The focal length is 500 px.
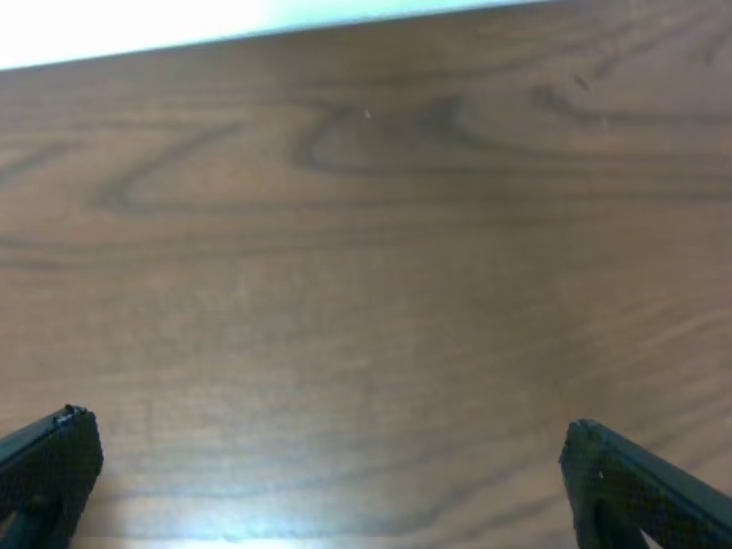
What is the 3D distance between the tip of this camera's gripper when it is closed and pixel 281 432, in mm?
224

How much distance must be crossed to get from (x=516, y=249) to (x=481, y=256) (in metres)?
0.023

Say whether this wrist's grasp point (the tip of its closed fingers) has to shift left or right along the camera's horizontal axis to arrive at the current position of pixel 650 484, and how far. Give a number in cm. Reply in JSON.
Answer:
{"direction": "right", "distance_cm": 4.9}

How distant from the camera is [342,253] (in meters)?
0.322

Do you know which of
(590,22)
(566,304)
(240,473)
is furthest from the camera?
(590,22)

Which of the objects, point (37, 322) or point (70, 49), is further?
point (70, 49)

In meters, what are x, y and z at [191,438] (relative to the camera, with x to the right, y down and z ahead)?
(-0.109, 0.102, 0.301)

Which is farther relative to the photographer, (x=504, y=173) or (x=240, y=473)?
(x=504, y=173)

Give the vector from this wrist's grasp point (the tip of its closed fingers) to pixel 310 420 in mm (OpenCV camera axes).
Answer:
(-27, 56, 212)

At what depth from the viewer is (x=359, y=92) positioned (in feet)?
1.110

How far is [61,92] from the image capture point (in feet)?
1.075

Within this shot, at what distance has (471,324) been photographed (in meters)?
0.320

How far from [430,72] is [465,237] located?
11.7 centimetres

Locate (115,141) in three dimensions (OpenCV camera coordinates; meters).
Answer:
(-0.172, -0.092, 0.325)

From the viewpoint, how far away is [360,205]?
32.7 cm

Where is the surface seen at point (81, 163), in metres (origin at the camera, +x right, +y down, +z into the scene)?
(-0.194, -0.076, 0.321)

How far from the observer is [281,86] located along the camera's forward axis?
336 mm

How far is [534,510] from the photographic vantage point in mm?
305

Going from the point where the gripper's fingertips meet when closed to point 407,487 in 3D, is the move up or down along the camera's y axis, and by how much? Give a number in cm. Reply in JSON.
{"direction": "down", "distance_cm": 9.5}

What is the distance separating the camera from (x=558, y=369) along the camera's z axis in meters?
0.318

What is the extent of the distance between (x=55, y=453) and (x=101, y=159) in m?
0.295

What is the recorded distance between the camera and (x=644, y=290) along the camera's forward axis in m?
0.328

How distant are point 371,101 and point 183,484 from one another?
276 mm

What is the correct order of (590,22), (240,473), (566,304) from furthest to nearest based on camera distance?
(590,22)
(566,304)
(240,473)

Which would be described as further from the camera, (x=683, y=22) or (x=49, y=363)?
(x=683, y=22)

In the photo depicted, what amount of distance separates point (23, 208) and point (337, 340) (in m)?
0.230
